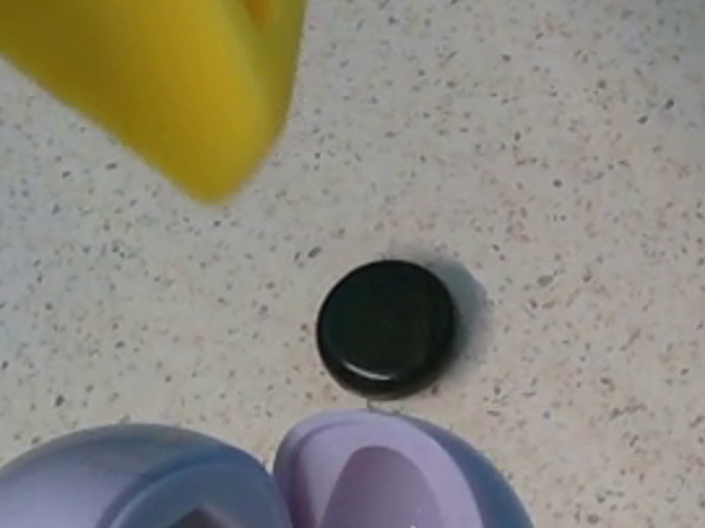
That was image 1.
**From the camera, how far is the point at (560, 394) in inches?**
13.1 inches.

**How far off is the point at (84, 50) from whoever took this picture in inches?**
4.1 inches.

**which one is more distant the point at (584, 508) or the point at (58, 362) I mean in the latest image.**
The point at (58, 362).

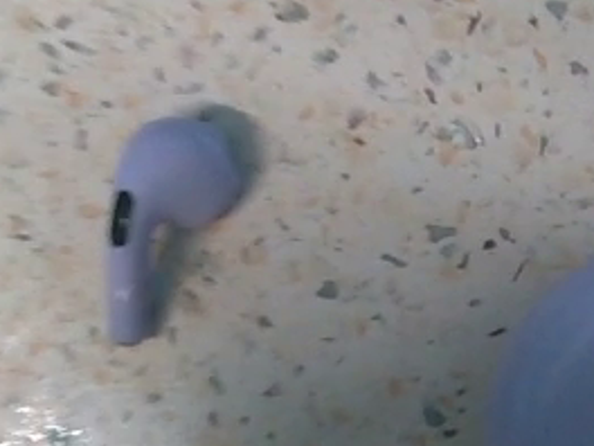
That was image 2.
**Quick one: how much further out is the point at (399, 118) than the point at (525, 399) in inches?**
0.8 inches.

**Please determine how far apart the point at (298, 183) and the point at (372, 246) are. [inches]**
0.6 inches.

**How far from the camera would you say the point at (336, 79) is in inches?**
5.0 inches.

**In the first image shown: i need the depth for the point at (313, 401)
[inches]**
13.9 inches.

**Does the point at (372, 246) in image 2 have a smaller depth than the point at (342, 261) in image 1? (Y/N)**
Y.

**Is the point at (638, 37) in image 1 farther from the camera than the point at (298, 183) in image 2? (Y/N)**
Y.

